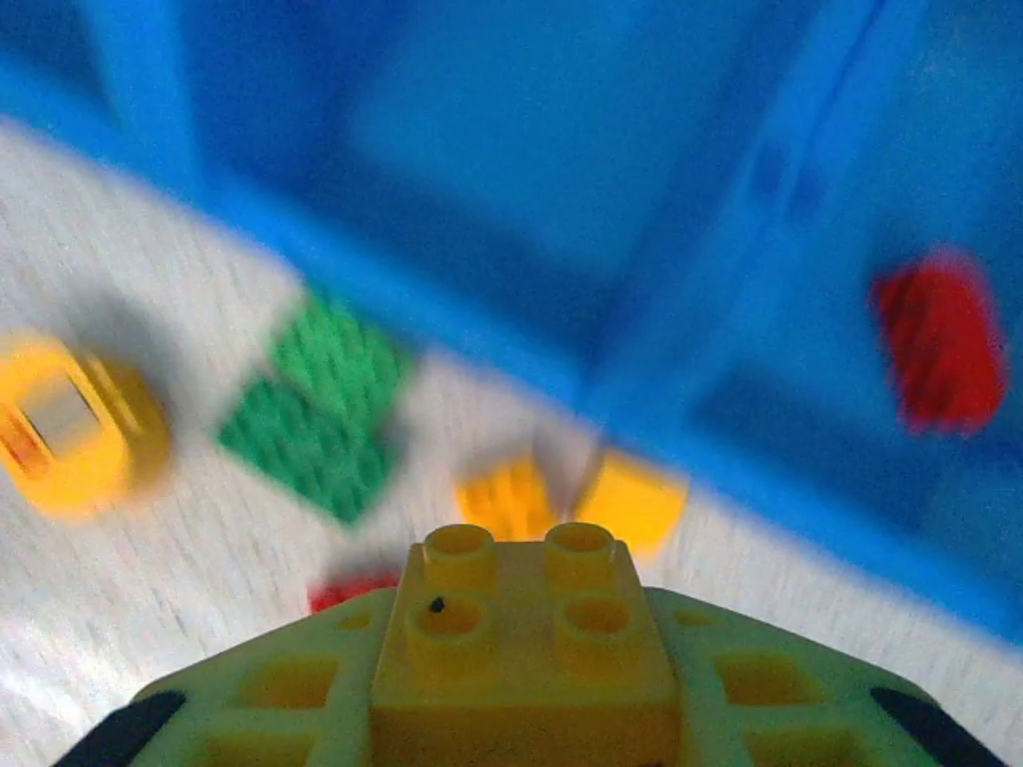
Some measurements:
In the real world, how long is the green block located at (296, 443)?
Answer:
It's about 58 millimetres long.
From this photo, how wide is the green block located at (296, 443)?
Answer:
That'd be about 29 millimetres.
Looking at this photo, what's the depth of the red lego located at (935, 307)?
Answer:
Looks like 223 millimetres.
